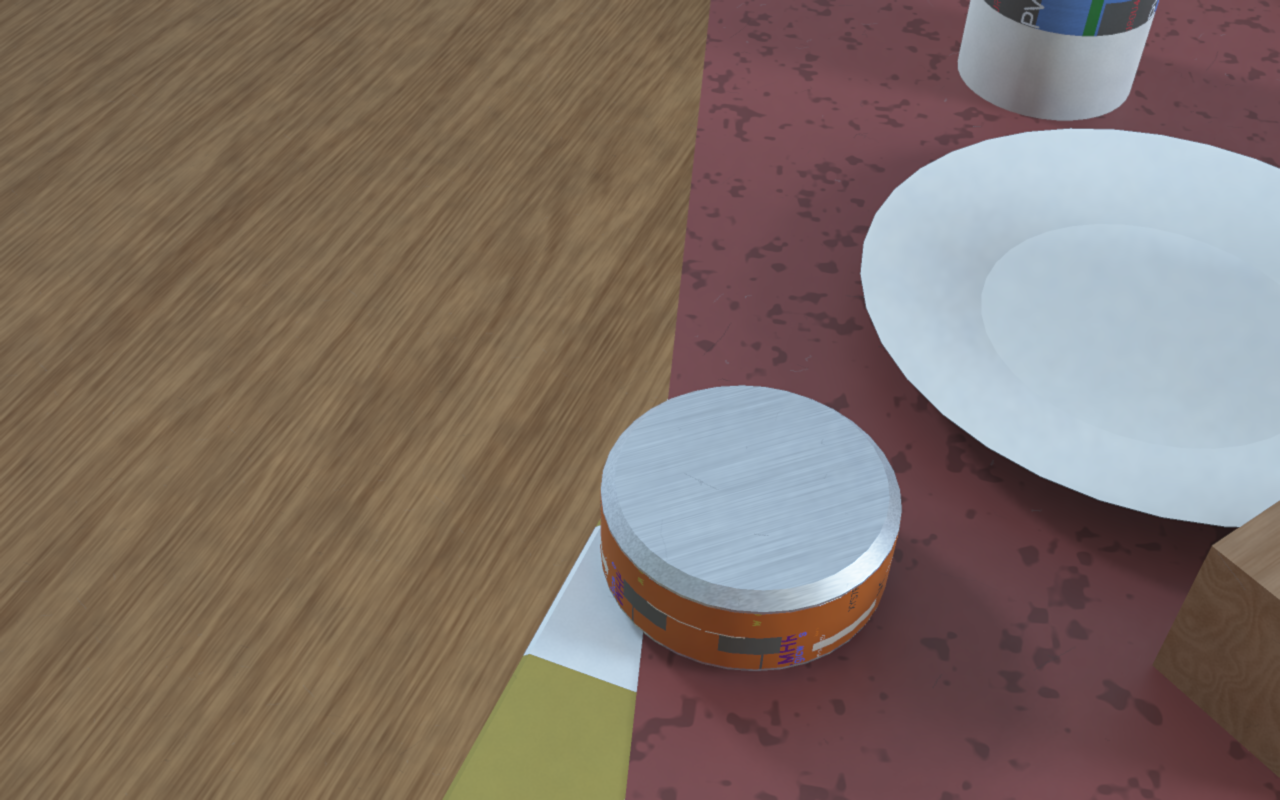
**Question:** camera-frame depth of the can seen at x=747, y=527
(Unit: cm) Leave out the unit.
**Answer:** 37.0

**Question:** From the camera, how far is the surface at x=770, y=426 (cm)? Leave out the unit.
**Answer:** 39.8

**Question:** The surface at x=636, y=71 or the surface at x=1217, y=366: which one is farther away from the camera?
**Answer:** surface at x=636, y=71

